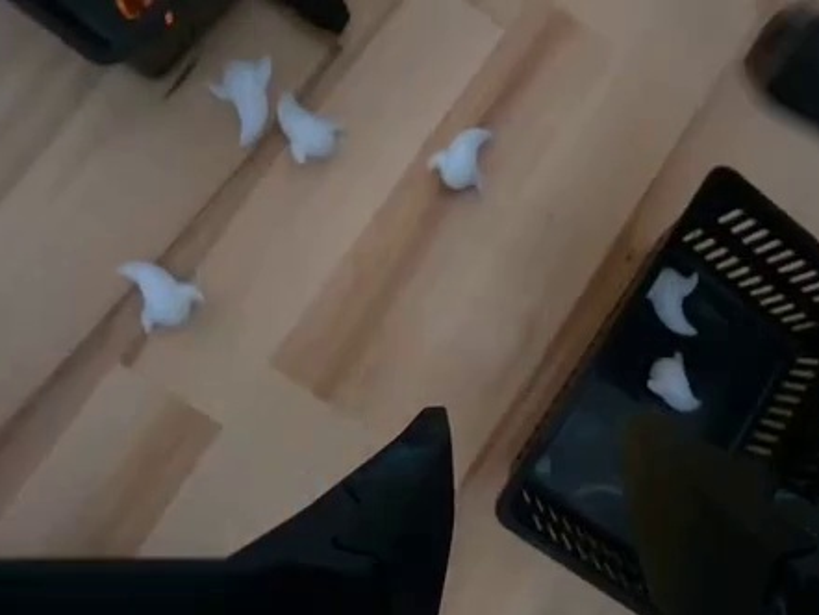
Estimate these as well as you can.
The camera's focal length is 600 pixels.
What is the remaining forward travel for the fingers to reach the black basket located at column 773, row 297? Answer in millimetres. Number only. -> 163
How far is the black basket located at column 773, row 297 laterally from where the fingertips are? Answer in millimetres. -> right by 114
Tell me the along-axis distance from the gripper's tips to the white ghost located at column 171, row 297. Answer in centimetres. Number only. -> 12.2
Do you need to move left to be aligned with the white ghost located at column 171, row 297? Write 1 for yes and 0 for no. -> 1
